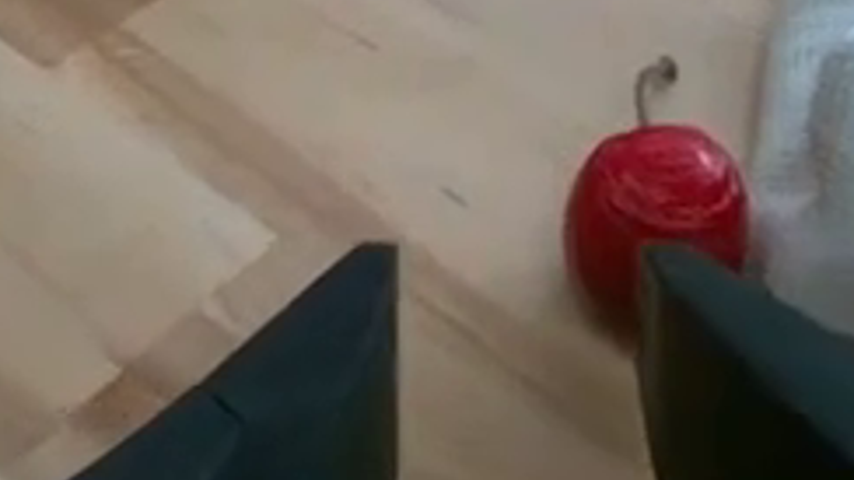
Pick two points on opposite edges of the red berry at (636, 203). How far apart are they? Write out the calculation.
Physical size ≈ 2.2 cm
Opposite edges: (564, 249), (724, 148)
Apparent size = √((724 - 564)² + (249 - 148)²) = 189 px
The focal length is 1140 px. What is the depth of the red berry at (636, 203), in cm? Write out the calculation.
Distance from the camera = focal length · physical size / apparent size = 1140 · 2.2 / 189 = 13.3 cm
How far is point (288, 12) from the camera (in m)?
0.180
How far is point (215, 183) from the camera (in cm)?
15.3
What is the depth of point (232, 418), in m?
0.070
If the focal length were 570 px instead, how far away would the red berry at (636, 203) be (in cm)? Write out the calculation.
Distance from the camera = focal length · physical size / apparent size = 570 · 2.2 / 189 = 6.6 cm
